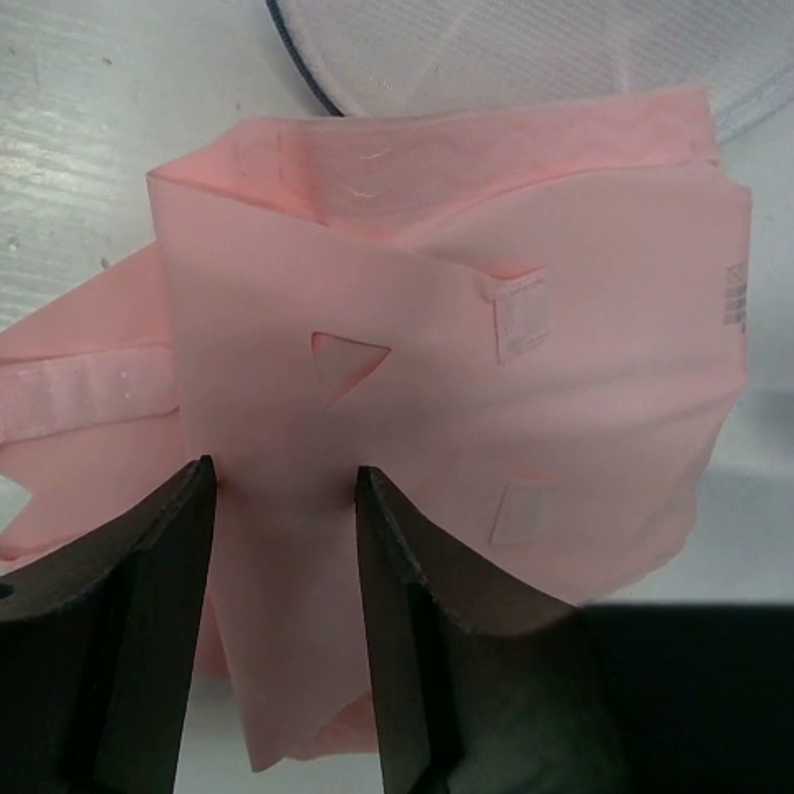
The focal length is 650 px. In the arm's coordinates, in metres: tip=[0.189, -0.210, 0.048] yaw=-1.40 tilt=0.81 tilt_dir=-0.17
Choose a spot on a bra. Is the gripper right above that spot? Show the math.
Bra: pixel (445, 381)
Spot straight below the gripper: (276, 471)
Error right in the image ≈ 0.040 m
Error up in the image ≈ 0.022 m
Image right, in the arm's axes = (cos(yaw), sin(yaw)) = (cos(-1.40), sin(-1.40)) = (0.170, -0.985)
Image up, in the arm's axes = (-sin(yaw), cos(yaw)) = (0.985, 0.170)
Move = error right × image right + error up × image up = 0.040 × (0.170, -0.985) + 0.022 × (0.985, 0.170) = (0.028, -0.036) m
New position = tip + move = (0.189, -0.210) + (0.028, -0.036) = (0.217, -0.246) m
Length of the move = √(0.028² + (-0.036)²) = 0.046 m
Lined up (within 0.02 m)? 0.046 ≥ 0.02, so no
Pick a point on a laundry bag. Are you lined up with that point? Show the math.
Laundry bag: pixel (561, 50)
Spot straight below the gripper: (276, 471)
Error right in the image ≈ 0.094 m
Error up in the image ≈ 0.117 m
Image right, in the arm's axes = (cos(yaw), sin(yaw)) = (cos(-1.40), sin(-1.40)) = (0.170, -0.985)
Image up, in the arm's axes = (-sin(yaw), cos(yaw)) = (0.985, 0.170)
Move = error right × image right + error up × image up = 0.094 × (0.170, -0.985) + 0.117 × (0.985, 0.170) = (0.131, -0.073) m
New position = tip + move = (0.189, -0.210) + (0.131, -0.073) = (0.320, -0.283) m
Length of the move = √(0.131² + (-0.073)²) = 0.150 m
Lined up (within 0.02 m)? 0.150 ≥ 0.02, so no
